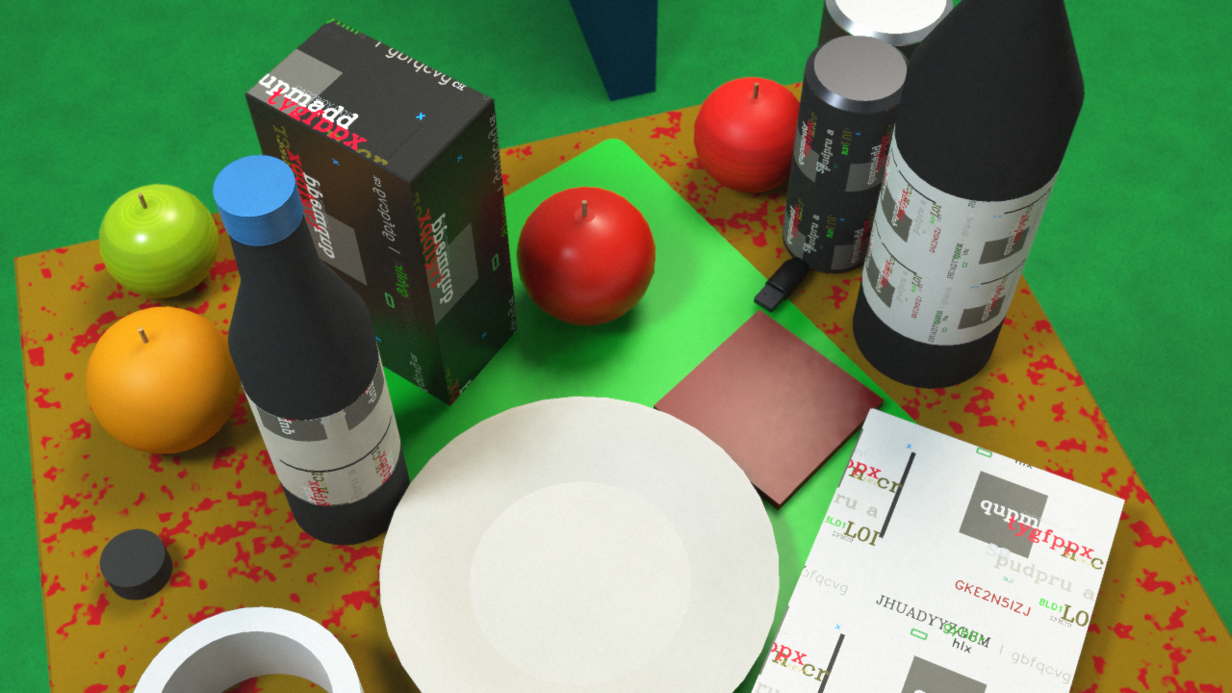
- how about the surface at column 488, row 540, is it farther than 99 centimeters from the camera
[A] No [B] Yes
- [A] No
- how about the USB stick @ column 782, row 284, is it farther than 110 centimeters from the camera
[A] No [B] Yes
- [A] No
- how about the surface at column 952, row 519, is it farther than 49 centimeters from the camera
[A] No [B] Yes
- [B] Yes
- how about the can @ column 841, row 150, is it farther than 31 centimeters from the camera
[A] Yes [B] No
- [A] Yes
